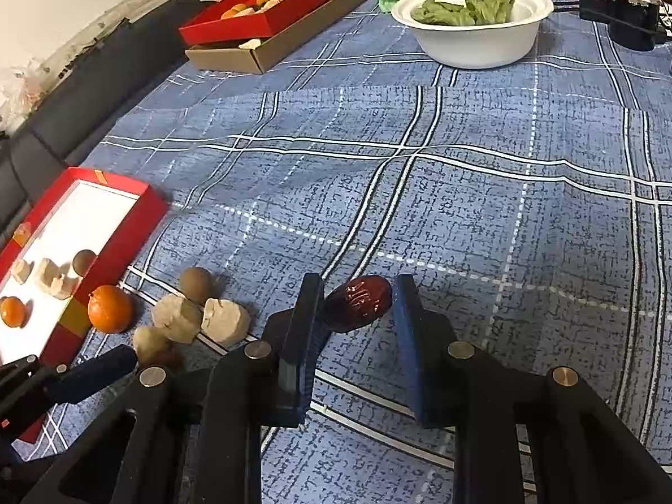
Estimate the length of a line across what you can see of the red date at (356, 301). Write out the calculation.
True size ≈ 1.7 cm
Edges: (347, 283), (368, 324)
Size in pixels = √((368 - 347)² + (324 - 283)²) = 46 px
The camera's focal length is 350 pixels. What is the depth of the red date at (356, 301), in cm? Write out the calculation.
Distance = focal length · true size / size in pixels = 350 · 1.7 / 46 = 12.9 cm
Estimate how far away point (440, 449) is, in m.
0.11
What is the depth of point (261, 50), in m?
0.39
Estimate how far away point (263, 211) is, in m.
0.23
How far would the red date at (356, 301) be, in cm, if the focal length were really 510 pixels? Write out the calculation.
Distance = focal length · true size / size in pixels = 510 · 1.7 / 46 = 18.8 cm
